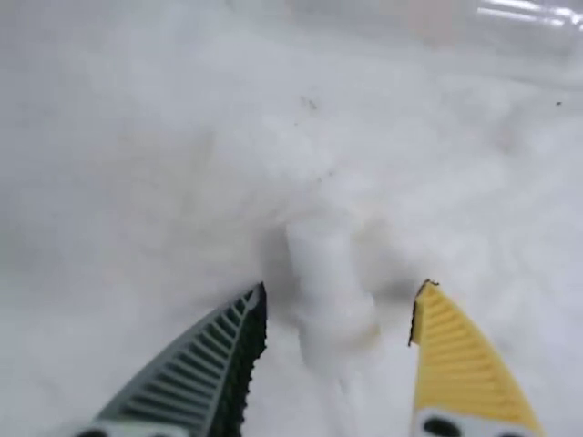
### What's the distance to the point at (401, 40) from the camera position?
0.112 m

### What's the distance to the point at (21, 25) from the camera position?
0.101 m

### What's the distance to the point at (578, 364) from the camera position?
0.151 m

### What's the distance to the point at (32, 211) from the camera position?
0.114 m

### What's the distance to the point at (313, 241) from the camera position?
0.121 m

